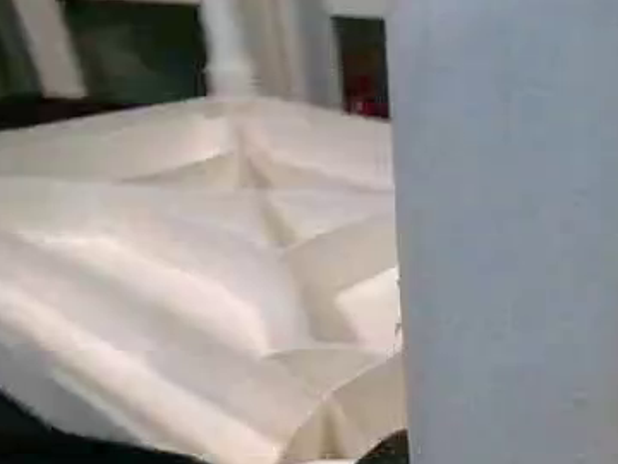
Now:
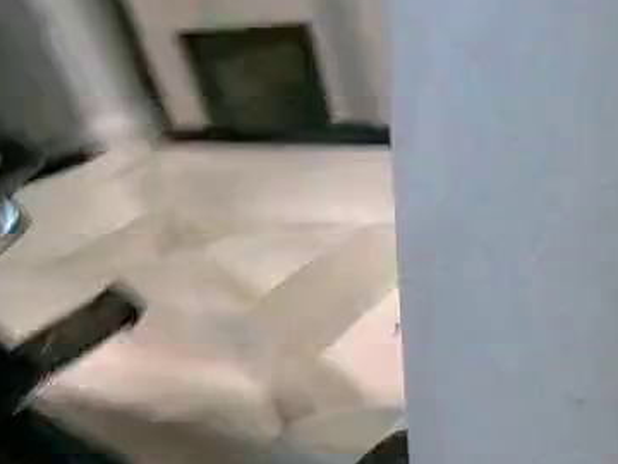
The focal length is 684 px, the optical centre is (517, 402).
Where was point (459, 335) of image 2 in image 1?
moved
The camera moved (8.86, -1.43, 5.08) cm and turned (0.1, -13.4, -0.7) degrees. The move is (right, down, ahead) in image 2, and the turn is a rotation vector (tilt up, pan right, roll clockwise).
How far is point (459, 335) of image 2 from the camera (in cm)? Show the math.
In image 1: it moved, so can't triangulate
Depth by eye ≈ 6.3 cm
